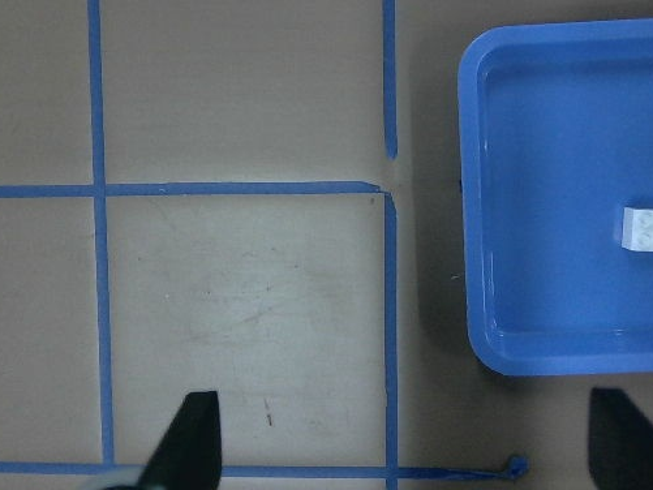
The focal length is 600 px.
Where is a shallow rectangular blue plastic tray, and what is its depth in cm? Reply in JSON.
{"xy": [589, 119], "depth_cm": 48.0}
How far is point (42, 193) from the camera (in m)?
0.50
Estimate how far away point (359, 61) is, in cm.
48.7
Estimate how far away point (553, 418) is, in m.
0.50
